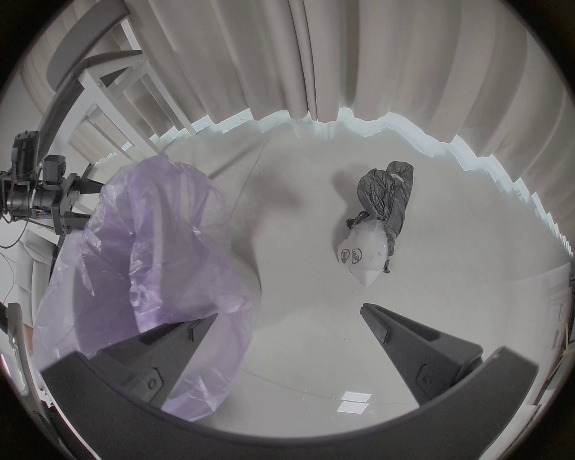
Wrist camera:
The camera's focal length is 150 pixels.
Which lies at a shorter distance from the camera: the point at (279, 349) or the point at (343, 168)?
the point at (279, 349)
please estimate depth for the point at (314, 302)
0.260 meters
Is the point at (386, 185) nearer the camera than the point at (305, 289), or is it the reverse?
the point at (386, 185)
